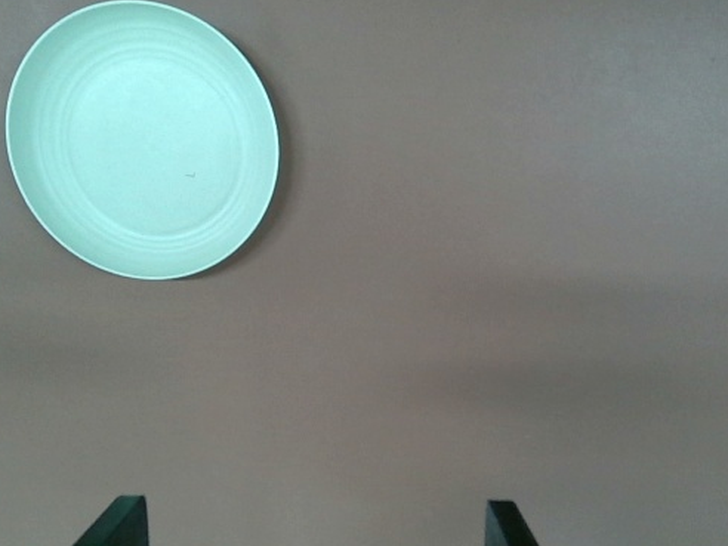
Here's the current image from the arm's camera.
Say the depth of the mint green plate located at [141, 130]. Roughly 0.493 m
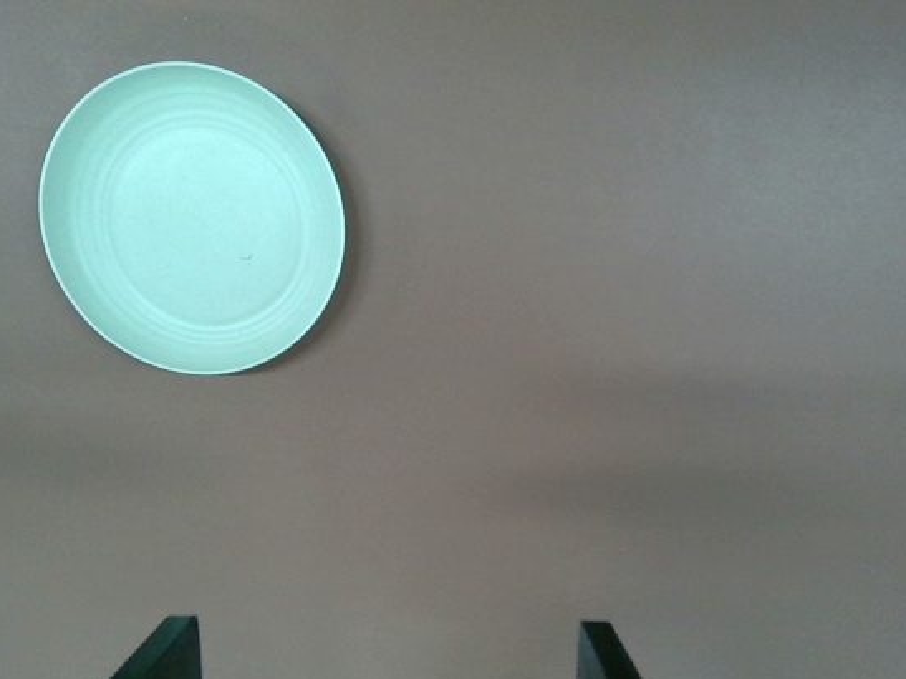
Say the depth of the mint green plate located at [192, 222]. Roughly 0.496 m
